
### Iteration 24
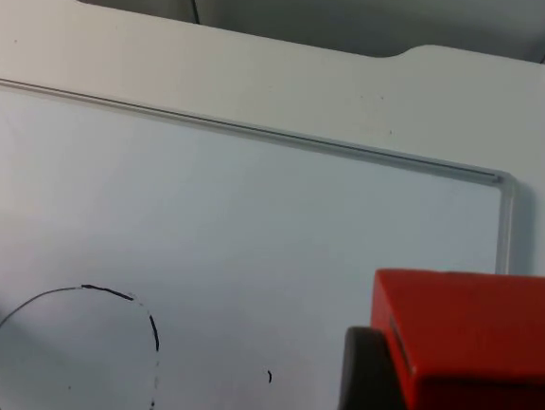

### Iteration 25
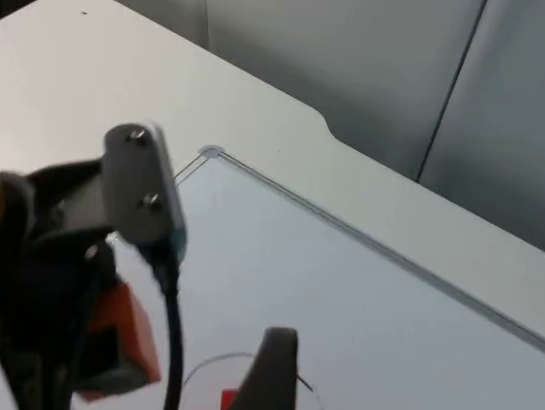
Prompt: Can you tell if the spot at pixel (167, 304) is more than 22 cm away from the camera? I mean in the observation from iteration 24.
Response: yes

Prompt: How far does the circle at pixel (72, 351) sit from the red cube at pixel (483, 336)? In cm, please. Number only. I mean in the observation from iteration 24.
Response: 42.7


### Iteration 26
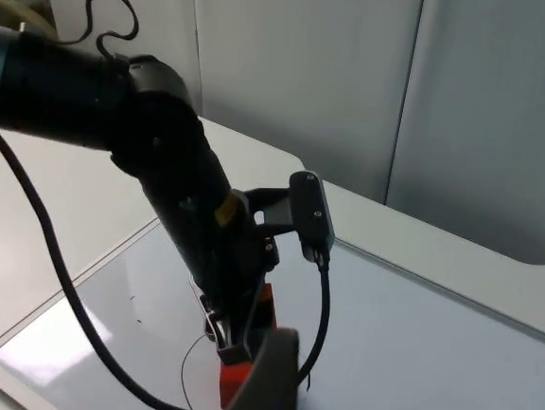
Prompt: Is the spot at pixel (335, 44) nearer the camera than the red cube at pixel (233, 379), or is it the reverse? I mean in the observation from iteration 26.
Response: red cube at pixel (233, 379)

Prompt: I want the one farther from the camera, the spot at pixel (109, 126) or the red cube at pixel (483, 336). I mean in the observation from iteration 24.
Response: spot at pixel (109, 126)


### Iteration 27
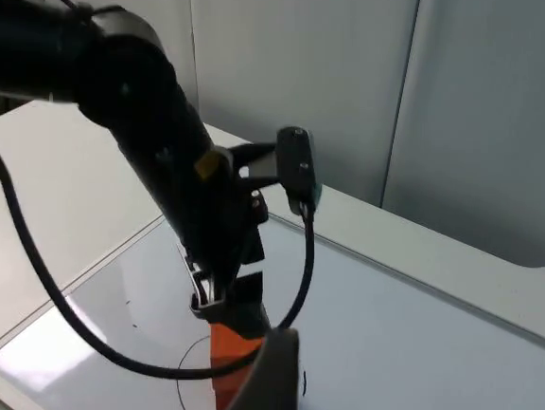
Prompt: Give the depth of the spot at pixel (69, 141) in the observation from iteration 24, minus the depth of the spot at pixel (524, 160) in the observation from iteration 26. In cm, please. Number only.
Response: -19.2

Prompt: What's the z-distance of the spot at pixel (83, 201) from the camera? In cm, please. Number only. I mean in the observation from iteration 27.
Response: 83.1

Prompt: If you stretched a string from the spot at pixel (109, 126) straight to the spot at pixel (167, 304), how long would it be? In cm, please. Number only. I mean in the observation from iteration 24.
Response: 18.9

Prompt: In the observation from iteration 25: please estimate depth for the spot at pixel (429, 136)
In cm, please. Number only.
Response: 73.4

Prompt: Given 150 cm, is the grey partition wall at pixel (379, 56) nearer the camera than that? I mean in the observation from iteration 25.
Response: yes

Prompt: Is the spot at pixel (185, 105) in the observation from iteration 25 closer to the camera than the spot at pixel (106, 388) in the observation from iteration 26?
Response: no

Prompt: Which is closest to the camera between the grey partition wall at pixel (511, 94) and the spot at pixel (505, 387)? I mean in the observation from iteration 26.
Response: spot at pixel (505, 387)

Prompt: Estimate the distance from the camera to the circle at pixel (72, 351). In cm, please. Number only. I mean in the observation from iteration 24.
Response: 46.2

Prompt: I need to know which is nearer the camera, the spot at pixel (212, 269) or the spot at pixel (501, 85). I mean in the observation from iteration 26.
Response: spot at pixel (212, 269)

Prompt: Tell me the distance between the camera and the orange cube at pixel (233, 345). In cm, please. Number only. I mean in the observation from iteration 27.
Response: 50.9

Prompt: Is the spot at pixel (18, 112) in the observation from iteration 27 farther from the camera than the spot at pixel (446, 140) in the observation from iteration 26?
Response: yes

